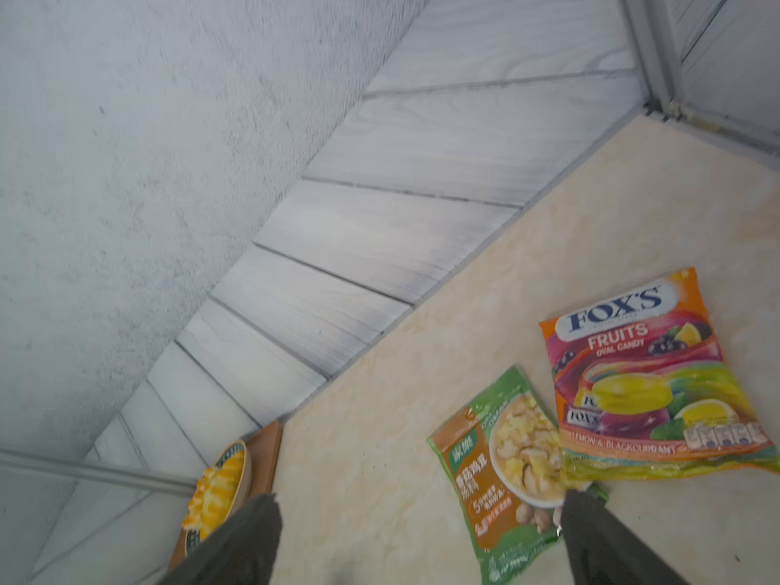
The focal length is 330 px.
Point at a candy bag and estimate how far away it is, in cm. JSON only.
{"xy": [659, 374], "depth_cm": 24.0}
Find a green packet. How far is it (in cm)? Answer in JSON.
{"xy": [508, 480], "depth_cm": 29.7}
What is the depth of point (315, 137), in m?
0.45
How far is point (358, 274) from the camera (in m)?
0.53
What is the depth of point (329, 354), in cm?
62.0
